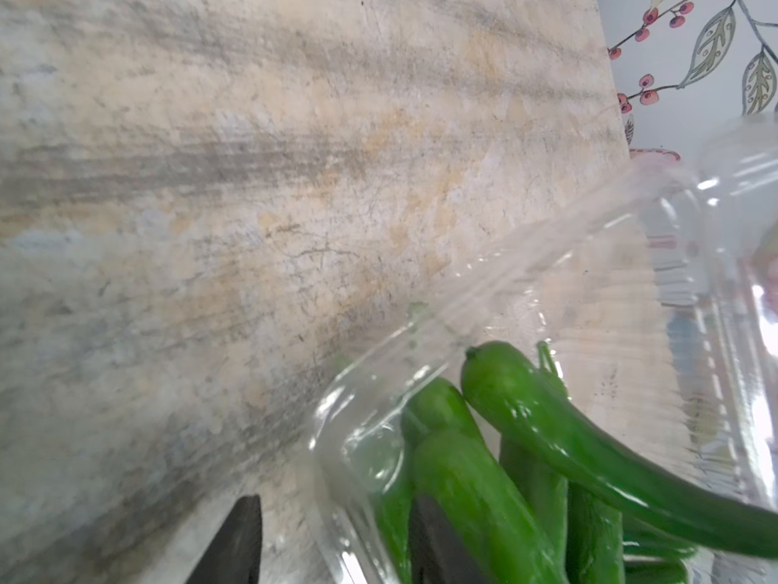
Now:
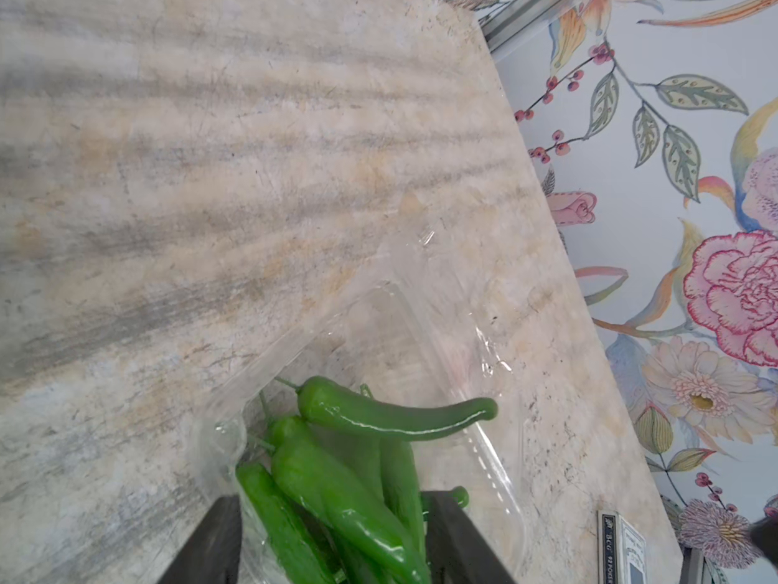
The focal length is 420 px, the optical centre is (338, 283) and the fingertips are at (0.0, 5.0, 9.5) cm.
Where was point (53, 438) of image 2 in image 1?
[66, 320]
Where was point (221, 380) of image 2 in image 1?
[311, 280]
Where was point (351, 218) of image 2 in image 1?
[461, 106]
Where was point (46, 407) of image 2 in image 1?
[57, 267]
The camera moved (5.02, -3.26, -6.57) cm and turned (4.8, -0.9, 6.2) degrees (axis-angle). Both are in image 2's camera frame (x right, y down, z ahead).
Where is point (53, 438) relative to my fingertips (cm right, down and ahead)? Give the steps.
Same point in image 1: (66, 320)
Lens distortion: small, but non-square pixels can throw off triangulation
Depth by eye ≈ 15.5 cm
Right of the camera ≈ -10.5 cm
Down from the camera ≈ 5.4 cm
From the fingertips = (right, down, depth) - fingertips = (-10.5, 5.4, 15.5) - (0.0, 5.0, 9.5) = (-10.5, 0.4, 6.0) cm
Between the fingers? no
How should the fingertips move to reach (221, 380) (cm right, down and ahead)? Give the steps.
Same point in image 1: (311, 280)
Lens distortion: small
With the camera's turn undone = (311, 280) rotated by (-4.8, 0.9, -6.2) degrees = (319, 318)
Shift in x = 319 - 221 = 98 px
Pixels from centre = 319 - 338 = -19 px
Depth = (focal length · move right - pixels from centre · move ahead) / shift = (420 · 5.02 - (-19) · (-6.57)) / 98 = (2108.4 - 124.83) / 98 = 1983.57 / 98 = 20.2 cm
Right of the camera ≈ -5.6 cm
Down from the camera ≈ 4.4 cm
From the fingertips = (right, down, depth) - fingertips = (-5.6, 4.4, 20.2) - (0.0, 5.0, 9.5) = (-5.6, -0.6, 10.7) cm
Between the fingers? no
